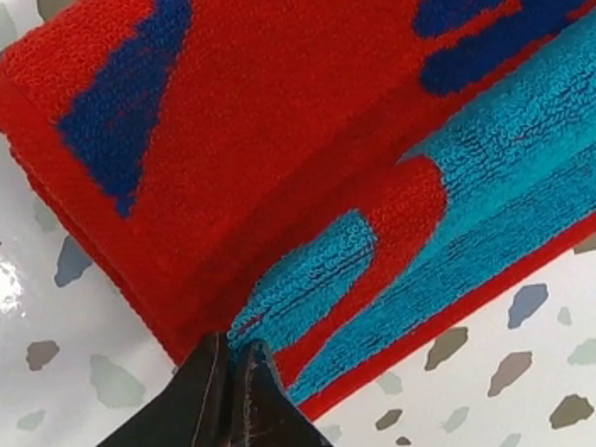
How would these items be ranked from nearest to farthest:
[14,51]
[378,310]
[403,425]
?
1. [14,51]
2. [378,310]
3. [403,425]

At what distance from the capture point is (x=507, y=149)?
15.2 centimetres

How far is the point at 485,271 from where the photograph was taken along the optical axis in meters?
0.201

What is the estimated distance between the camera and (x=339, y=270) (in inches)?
5.72

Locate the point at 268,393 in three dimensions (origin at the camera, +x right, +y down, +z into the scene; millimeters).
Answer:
(-5, 27, 105)

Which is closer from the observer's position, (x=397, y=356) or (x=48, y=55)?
(x=48, y=55)

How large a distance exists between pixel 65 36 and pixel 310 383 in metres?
0.114

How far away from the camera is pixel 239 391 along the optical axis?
107 mm

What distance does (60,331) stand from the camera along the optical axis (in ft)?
0.583

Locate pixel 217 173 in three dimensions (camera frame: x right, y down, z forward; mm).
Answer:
(-20, -12, 160)

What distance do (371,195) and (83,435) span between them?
0.113 m

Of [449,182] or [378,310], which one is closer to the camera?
[449,182]

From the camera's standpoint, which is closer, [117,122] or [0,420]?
[117,122]

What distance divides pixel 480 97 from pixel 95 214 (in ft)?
0.313

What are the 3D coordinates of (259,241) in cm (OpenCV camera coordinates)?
(-1.0, 0.5, 16.8)

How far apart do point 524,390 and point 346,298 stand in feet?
0.399

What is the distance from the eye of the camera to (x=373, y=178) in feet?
0.564

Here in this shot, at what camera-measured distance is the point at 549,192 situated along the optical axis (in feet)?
0.640

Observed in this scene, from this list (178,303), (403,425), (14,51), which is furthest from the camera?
(403,425)

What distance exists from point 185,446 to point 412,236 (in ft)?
0.268

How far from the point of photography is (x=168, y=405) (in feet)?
0.324

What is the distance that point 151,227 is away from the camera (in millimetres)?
158

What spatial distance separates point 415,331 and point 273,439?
0.405ft
